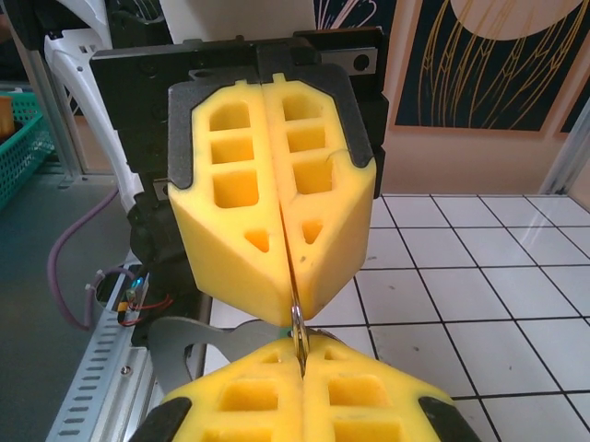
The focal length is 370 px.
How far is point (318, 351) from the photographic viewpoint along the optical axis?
0.082 m

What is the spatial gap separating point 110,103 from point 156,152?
0.073 feet

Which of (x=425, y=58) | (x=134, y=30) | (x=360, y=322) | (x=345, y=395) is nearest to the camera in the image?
(x=345, y=395)

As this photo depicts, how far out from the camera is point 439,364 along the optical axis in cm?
42.2

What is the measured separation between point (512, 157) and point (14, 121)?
972mm

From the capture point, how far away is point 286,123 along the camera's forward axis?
3.76 inches

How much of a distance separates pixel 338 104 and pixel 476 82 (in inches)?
27.39

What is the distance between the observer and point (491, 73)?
0.663 meters

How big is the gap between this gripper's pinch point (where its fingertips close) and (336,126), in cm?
6.1

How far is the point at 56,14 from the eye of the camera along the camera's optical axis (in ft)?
1.192

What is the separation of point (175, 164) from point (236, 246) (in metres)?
0.027

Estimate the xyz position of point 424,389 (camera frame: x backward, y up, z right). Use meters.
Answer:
(-0.065, -0.030, 0.023)

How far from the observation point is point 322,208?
0.272ft

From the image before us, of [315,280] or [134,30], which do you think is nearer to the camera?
[315,280]

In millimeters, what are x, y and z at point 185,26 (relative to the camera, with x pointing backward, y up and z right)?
(-128, 71, -39)

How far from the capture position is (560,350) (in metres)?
0.445

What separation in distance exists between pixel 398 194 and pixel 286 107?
649 mm

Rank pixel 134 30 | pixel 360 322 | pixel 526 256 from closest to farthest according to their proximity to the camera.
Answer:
pixel 134 30, pixel 360 322, pixel 526 256

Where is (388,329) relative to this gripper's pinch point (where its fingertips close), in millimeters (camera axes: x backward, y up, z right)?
(-365, -97, 116)

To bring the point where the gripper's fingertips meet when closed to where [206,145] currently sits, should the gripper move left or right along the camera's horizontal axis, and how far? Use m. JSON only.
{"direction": "left", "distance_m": 0.024}

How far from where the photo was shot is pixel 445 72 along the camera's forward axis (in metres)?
0.656

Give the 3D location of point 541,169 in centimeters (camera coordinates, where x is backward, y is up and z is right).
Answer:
(-79.2, 12.1, 54.3)

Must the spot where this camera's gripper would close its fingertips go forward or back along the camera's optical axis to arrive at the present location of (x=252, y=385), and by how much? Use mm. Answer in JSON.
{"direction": "back", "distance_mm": 22}

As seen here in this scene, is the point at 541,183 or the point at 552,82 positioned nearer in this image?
the point at 552,82

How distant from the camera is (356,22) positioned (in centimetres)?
59.8

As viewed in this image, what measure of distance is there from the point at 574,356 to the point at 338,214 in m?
0.514

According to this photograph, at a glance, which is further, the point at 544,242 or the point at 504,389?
the point at 544,242
